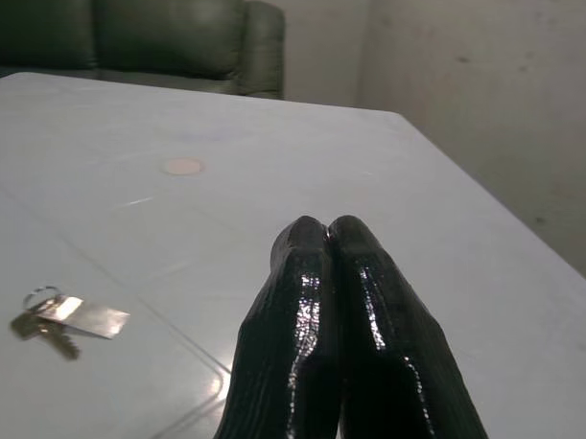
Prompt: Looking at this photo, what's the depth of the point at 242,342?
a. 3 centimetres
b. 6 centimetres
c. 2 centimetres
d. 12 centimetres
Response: b

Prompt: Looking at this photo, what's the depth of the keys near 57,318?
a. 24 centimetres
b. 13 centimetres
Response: a

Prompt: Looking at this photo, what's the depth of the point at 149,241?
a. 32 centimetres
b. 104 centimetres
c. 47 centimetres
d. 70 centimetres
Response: a

